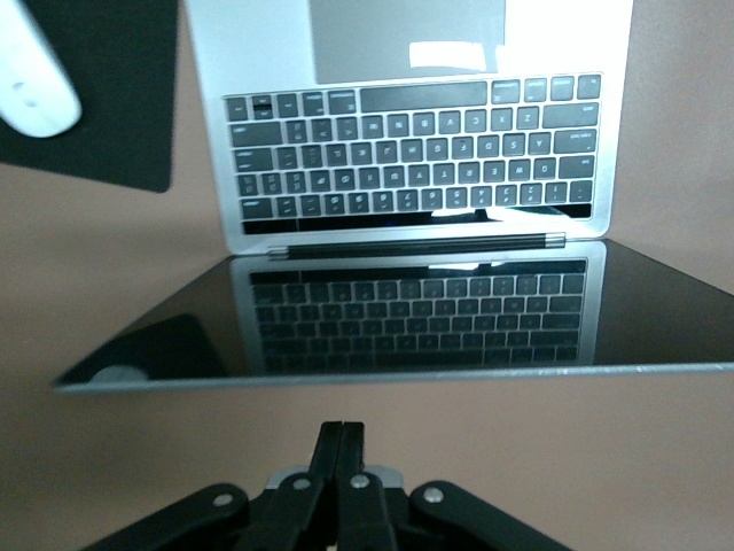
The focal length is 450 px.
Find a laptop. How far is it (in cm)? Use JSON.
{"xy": [375, 126], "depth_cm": 32.5}
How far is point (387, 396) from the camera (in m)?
0.402
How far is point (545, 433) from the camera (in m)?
0.408
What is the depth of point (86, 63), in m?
0.325
